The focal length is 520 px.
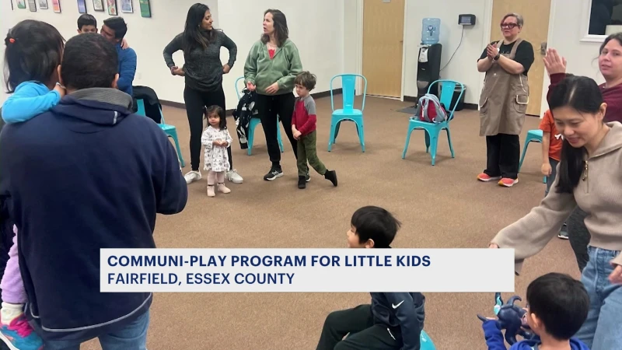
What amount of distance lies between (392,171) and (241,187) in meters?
1.34

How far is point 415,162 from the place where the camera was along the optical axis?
4820 millimetres

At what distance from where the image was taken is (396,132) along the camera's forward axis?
597cm

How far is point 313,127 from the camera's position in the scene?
3941 millimetres

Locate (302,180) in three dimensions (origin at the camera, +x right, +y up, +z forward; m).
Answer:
(-0.07, -0.05, 4.18)

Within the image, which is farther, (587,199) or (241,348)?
(241,348)

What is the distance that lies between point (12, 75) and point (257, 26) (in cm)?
562

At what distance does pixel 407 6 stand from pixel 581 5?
7.82ft

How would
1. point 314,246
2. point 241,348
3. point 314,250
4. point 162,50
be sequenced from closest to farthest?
point 314,250 < point 241,348 < point 314,246 < point 162,50

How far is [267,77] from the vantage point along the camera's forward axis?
13.4 feet

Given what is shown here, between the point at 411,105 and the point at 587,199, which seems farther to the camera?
the point at 411,105

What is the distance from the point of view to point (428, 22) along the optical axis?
712 cm

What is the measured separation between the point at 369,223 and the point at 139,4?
6686mm

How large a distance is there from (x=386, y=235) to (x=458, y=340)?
0.87 m

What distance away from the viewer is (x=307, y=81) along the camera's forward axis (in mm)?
3828

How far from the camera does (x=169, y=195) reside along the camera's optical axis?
1375 mm

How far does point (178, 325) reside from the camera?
240 centimetres

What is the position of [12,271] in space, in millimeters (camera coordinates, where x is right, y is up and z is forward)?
(-800, -260, 1392)

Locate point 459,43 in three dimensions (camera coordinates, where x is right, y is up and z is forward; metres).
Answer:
(2.03, 1.80, 7.08)

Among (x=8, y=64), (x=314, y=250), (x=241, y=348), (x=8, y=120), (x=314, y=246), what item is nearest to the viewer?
(x=8, y=120)

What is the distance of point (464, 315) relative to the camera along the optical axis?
2.44m

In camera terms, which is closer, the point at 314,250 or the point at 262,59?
the point at 314,250

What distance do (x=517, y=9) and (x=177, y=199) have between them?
246 inches
